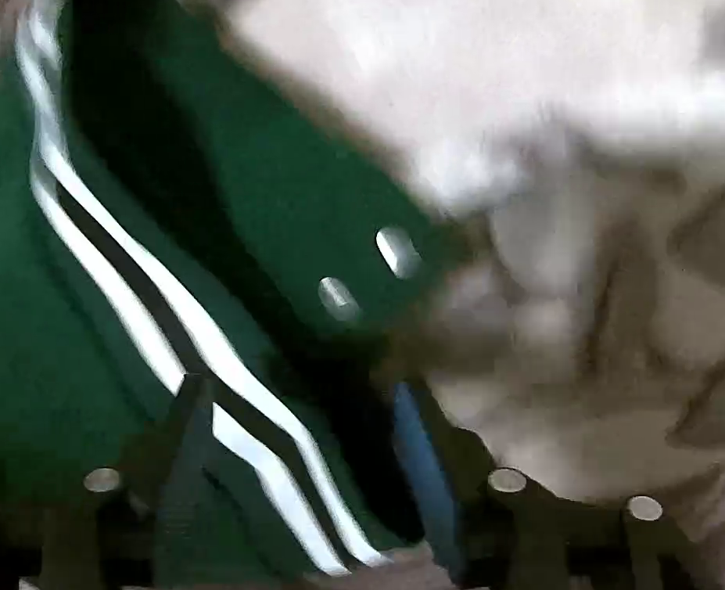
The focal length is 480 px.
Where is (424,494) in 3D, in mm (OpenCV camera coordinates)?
(13, 39, 90)

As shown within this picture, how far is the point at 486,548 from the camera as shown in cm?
6.8

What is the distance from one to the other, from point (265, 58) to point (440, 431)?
0.186m

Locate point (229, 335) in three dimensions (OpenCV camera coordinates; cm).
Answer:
(-4.6, 1.4, 16.6)

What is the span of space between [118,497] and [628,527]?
0.278 feet

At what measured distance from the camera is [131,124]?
0.565ft

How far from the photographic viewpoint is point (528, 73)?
0.160 m

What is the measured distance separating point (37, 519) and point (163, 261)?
0.119 meters

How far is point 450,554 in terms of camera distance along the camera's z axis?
73 millimetres

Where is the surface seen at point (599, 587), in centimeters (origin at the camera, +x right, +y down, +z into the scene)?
(4.1, 5.0, 6.5)

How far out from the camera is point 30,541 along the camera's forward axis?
5.7 cm

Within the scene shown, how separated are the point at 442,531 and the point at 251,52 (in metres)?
0.213

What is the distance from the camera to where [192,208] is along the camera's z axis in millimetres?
171

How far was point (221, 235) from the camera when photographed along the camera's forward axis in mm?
171

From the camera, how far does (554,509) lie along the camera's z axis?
0.072 meters

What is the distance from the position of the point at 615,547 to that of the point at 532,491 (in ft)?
0.061

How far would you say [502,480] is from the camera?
78mm
